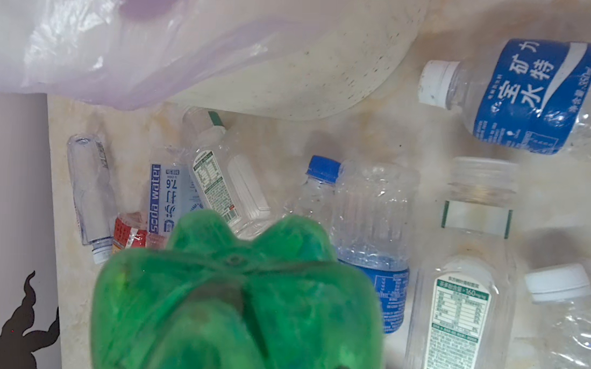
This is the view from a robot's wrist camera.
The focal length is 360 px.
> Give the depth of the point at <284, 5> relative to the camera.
12.5cm
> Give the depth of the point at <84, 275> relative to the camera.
55.9cm
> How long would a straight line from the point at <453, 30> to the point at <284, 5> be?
23.7cm
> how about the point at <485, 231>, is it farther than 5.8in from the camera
yes
